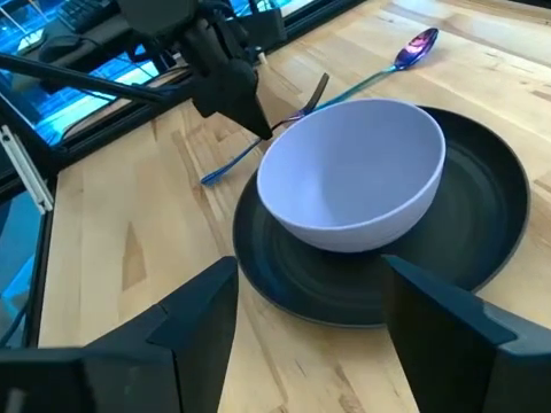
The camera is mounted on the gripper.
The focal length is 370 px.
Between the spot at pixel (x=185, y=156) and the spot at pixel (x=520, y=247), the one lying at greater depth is the spot at pixel (x=185, y=156).
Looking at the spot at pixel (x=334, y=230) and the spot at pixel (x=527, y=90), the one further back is the spot at pixel (x=527, y=90).
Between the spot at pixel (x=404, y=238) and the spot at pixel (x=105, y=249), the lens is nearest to the spot at pixel (x=404, y=238).
